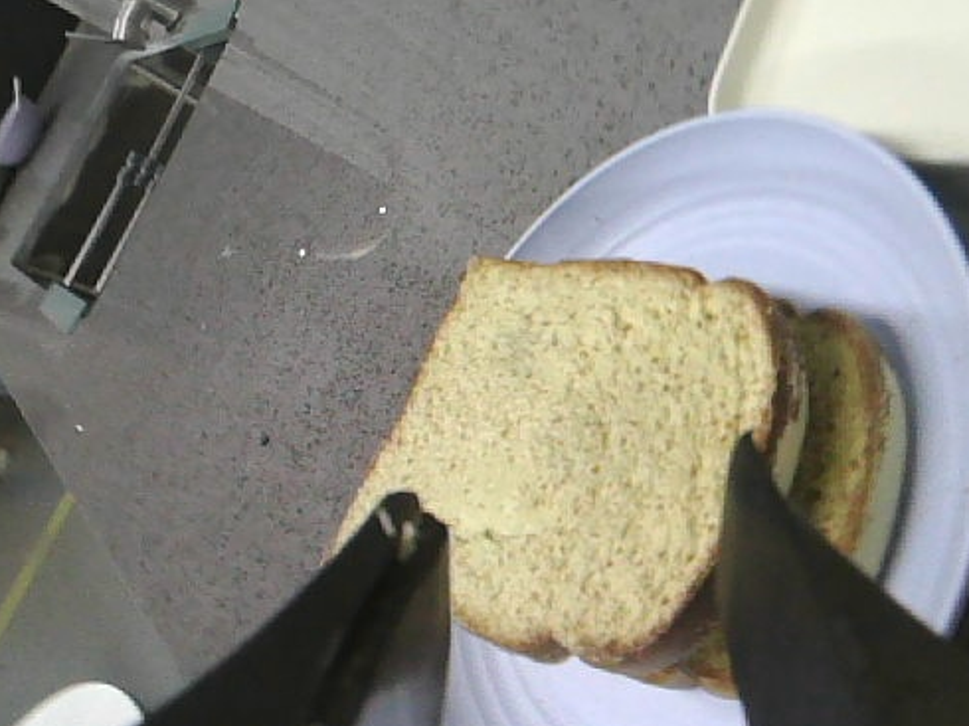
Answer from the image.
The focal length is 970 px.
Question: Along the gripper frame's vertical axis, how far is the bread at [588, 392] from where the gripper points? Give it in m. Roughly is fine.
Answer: down: 0.05 m

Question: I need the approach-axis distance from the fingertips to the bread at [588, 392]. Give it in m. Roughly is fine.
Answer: 0.14 m

